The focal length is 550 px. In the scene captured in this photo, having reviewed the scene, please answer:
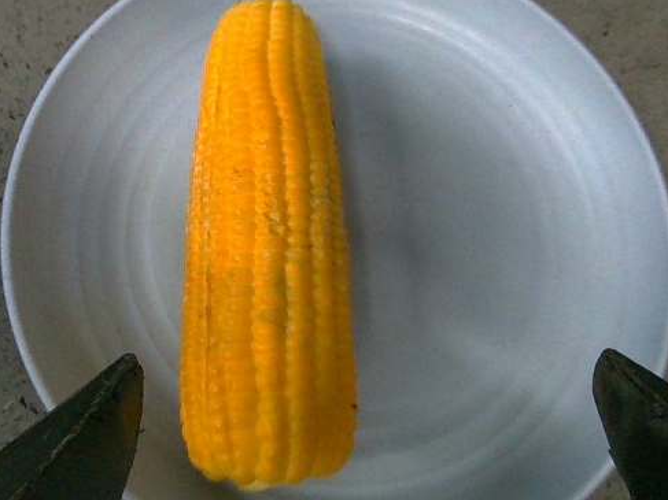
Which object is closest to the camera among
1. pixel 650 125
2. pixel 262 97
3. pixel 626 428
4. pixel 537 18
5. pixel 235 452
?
pixel 626 428

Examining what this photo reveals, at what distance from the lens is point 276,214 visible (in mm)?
151

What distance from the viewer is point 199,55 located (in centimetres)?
20.2

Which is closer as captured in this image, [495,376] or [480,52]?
[495,376]

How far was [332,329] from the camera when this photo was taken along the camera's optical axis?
0.150m

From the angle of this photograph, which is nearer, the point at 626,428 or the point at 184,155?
the point at 626,428

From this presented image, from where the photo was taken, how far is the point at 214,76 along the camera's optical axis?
0.573 feet

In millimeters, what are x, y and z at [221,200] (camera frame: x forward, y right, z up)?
(154, -32, 14)

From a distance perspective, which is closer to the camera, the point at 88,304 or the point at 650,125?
the point at 88,304

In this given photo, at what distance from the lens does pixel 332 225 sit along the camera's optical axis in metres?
0.160

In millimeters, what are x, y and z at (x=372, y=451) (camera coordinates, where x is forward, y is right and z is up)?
(178, 12, -65)

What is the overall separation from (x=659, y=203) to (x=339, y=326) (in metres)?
0.126

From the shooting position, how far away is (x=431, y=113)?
0.723 feet

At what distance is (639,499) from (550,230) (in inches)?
5.26

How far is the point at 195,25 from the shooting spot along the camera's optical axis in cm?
20.0

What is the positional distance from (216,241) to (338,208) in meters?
0.038

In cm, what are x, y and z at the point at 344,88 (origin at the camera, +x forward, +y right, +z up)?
(21.6, 0.4, 6.4)

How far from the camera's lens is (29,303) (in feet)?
0.524

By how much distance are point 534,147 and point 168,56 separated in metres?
0.145

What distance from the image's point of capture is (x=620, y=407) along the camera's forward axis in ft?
0.309

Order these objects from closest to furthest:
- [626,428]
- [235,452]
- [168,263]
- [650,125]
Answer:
[626,428]
[235,452]
[168,263]
[650,125]

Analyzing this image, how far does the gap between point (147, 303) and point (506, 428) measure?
12.7 centimetres

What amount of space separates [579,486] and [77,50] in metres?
0.212
